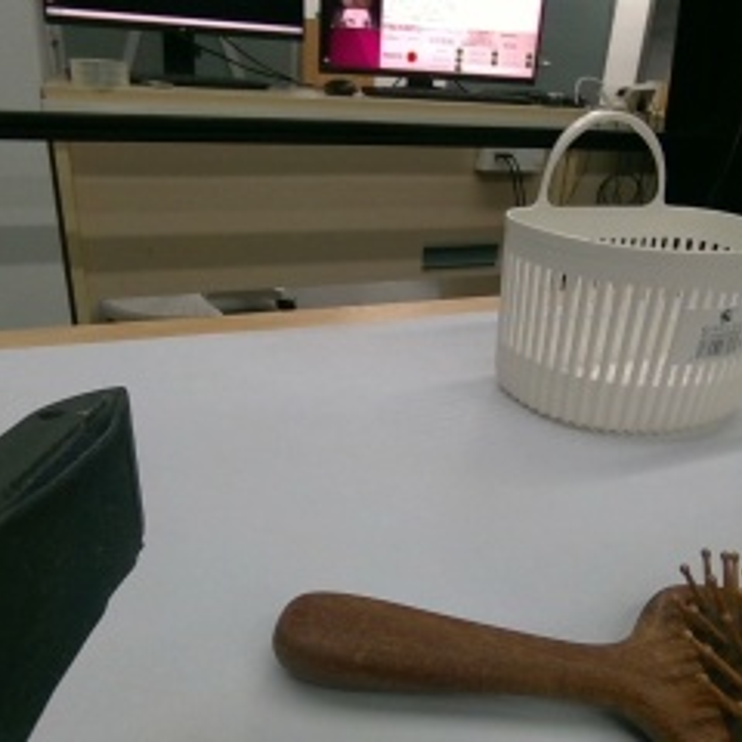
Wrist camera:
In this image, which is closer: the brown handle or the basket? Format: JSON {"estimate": "brown handle"}
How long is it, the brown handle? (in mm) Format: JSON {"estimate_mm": 98}
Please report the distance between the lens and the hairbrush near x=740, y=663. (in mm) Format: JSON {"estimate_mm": 188}
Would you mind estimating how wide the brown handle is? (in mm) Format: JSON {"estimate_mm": 20}
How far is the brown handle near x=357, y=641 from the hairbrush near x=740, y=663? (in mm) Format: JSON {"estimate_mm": 109}
